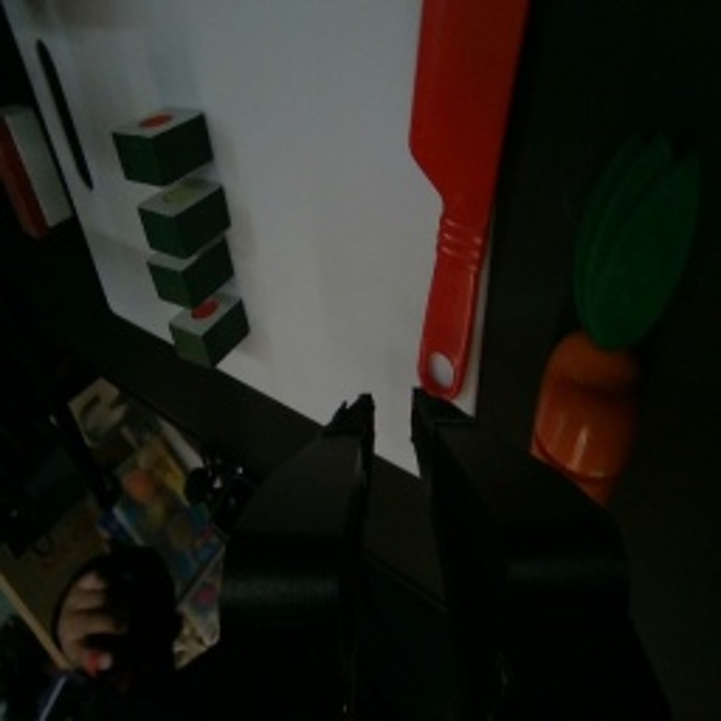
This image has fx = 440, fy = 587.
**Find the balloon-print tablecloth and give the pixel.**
not in frame

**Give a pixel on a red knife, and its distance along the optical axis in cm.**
(454, 170), 18.4 centimetres

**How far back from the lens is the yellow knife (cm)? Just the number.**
no yellow knife visible

